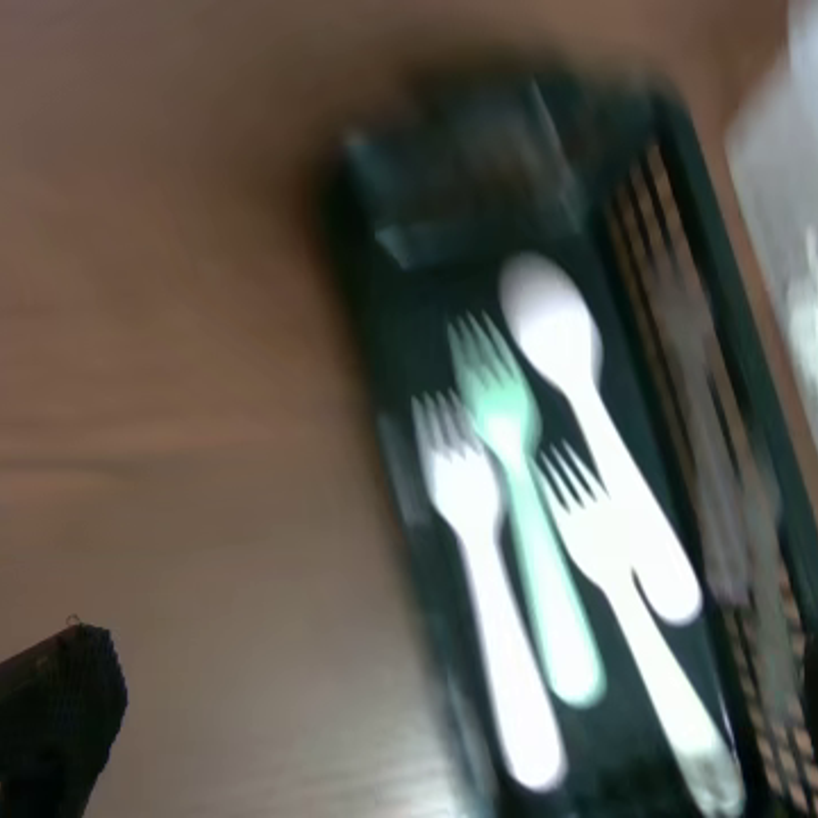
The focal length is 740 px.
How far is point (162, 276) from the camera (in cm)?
30.9
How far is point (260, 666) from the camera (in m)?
0.295
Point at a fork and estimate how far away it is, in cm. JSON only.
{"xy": [460, 480], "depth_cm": 30.3}
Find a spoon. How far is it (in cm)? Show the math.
Position in the image: (546, 310)
Edges: (518, 258), (696, 614)
Apparent span = √((696 - 518)² + (614 - 258)²) = 398 px
True span ≈ 16.6 cm
Distance = focal length · true span / apparent span = 740 · 16.6 / 398 = 30.9 cm
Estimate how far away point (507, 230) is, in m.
0.315
